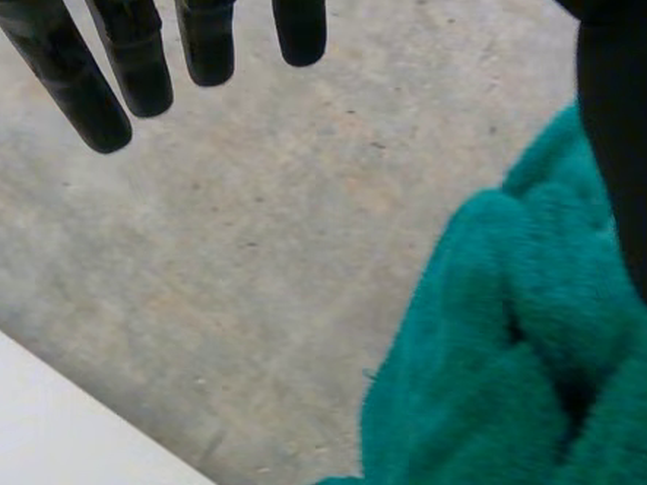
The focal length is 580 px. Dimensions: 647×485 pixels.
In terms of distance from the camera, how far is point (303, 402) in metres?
0.451

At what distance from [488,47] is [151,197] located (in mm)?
303

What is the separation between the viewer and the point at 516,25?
0.491 meters

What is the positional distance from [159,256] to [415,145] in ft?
0.735

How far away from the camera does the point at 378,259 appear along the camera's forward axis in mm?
465

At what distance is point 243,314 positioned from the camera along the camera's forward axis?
451 millimetres

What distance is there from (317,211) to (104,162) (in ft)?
0.561

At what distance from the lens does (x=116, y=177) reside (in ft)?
1.476

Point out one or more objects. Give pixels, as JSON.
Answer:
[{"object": "teal cloth", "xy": [535, 436]}]

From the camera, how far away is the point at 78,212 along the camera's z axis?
44.5 centimetres

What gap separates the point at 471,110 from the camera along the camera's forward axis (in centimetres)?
48.2

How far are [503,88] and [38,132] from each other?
1.230 feet

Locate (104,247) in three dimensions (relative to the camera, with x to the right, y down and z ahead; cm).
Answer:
(-17.1, 0.4, 44.5)

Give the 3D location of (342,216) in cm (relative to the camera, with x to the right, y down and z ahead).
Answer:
(1.5, -2.0, 46.5)

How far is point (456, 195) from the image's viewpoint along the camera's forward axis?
0.475 meters
